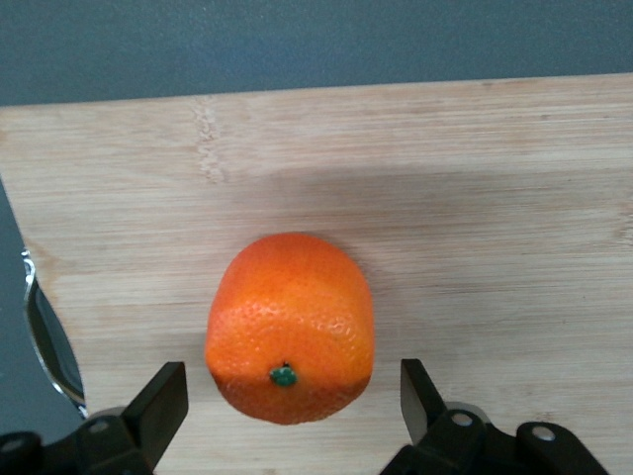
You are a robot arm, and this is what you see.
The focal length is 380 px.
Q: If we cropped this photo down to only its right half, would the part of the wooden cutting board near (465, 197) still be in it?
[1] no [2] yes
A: 2
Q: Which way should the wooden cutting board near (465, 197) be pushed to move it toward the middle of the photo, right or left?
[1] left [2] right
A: 1
